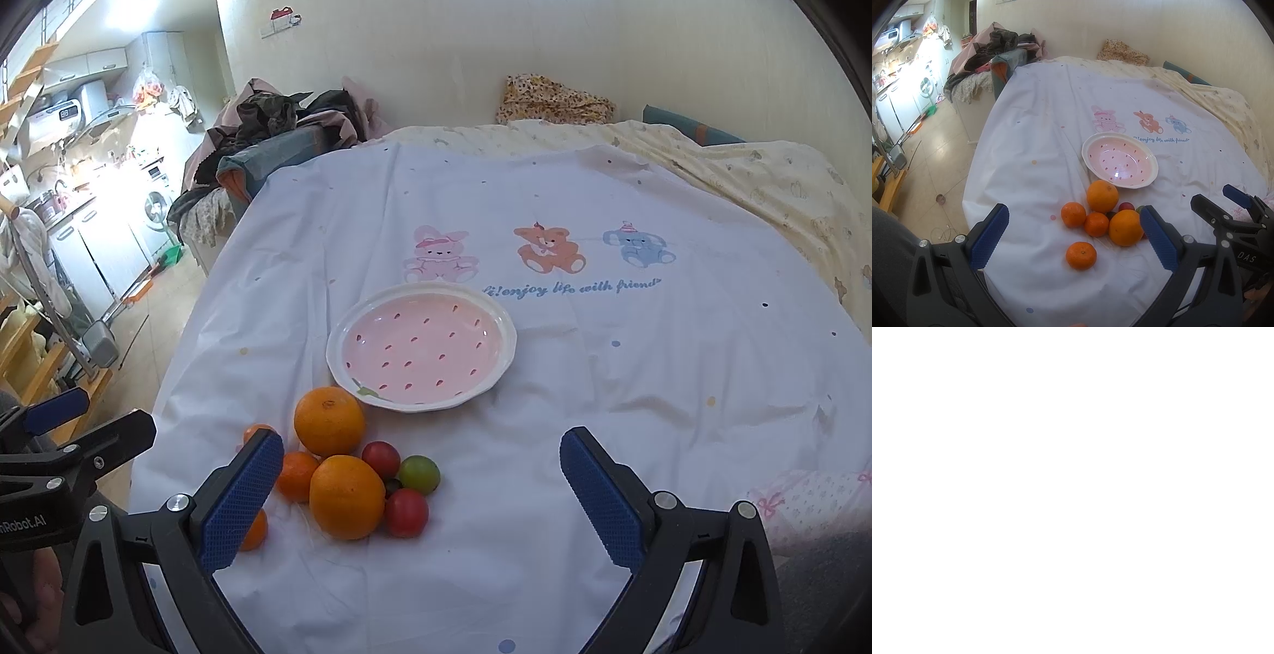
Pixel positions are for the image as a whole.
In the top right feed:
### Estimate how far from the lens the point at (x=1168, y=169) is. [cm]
Depth: 36.8 cm.

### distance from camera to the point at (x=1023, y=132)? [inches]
Around 15.7 in.

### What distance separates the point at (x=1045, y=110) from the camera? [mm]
The camera is 488 mm from the point at (x=1045, y=110).

